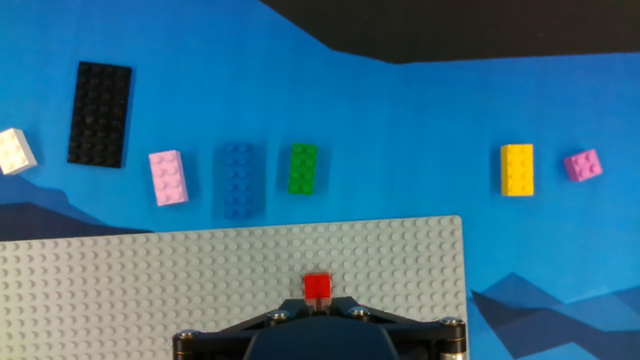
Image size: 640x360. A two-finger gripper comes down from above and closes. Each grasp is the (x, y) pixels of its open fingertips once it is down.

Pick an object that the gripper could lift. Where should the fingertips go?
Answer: [[486, 171], [545, 170]]

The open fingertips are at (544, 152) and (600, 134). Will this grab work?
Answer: No

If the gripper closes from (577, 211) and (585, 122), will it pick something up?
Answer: Yes

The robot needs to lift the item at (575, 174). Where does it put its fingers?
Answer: [[552, 175], [608, 156]]

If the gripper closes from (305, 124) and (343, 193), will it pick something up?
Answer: No

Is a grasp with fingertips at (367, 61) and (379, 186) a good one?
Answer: No

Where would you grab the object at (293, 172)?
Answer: [[273, 166], [331, 173]]

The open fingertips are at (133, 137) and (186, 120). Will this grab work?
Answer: No

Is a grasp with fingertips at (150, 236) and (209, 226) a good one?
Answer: No

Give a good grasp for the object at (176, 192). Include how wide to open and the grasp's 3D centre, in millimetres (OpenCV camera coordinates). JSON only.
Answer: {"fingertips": [[138, 183], [202, 173]], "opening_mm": 41, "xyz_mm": [-98, -5, 288]}

